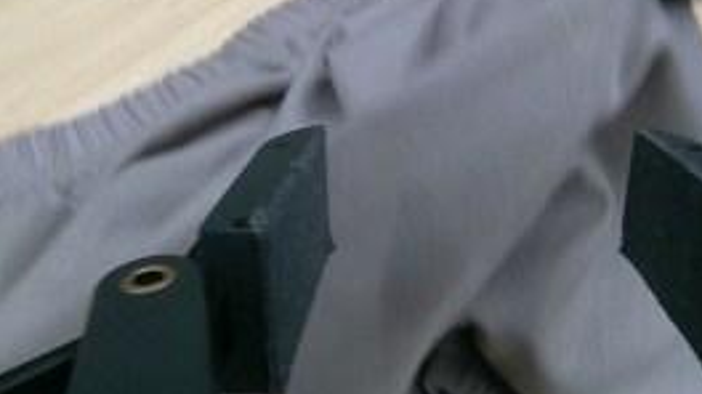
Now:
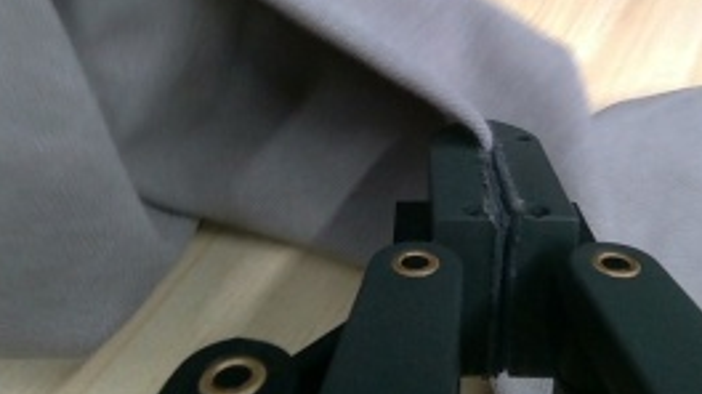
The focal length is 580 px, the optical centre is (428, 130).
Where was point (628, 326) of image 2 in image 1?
on the gripper
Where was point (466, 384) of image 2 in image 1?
out of view
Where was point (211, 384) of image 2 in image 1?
on the gripper
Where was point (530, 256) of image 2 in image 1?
on the gripper
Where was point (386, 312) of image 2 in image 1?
on the gripper
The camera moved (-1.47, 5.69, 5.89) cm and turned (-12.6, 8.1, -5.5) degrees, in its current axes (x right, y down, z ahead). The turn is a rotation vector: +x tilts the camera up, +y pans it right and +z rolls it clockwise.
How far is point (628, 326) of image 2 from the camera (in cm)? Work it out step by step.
Match in image 1: it moves with the camera, so can't triangulate
Depth by eye: about 6.0 cm
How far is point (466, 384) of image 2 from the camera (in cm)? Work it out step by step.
Match in image 1: out of view, so can't triangulate
Depth by eye: about 10.6 cm
